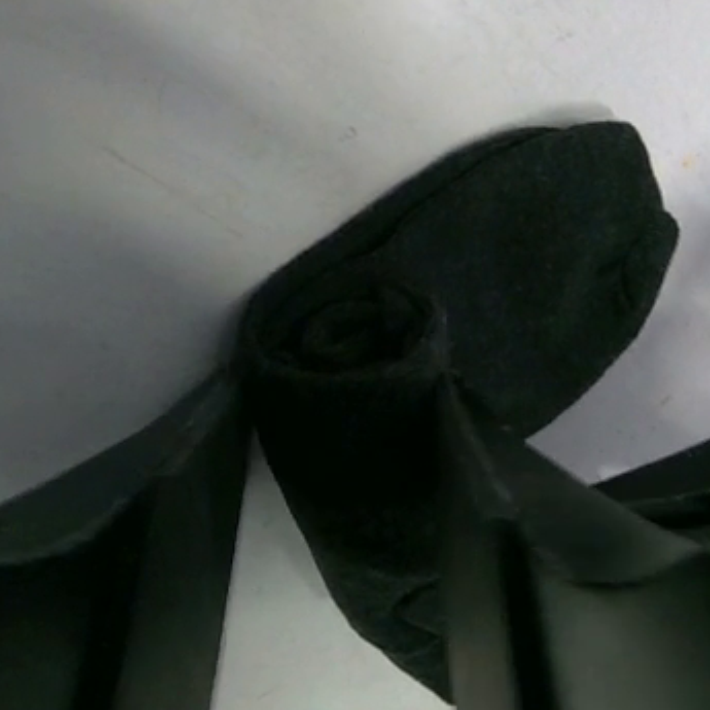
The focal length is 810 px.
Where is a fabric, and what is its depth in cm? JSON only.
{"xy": [505, 274], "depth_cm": 17.9}
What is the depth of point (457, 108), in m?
0.165
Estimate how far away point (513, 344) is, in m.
0.188
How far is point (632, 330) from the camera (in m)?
0.219
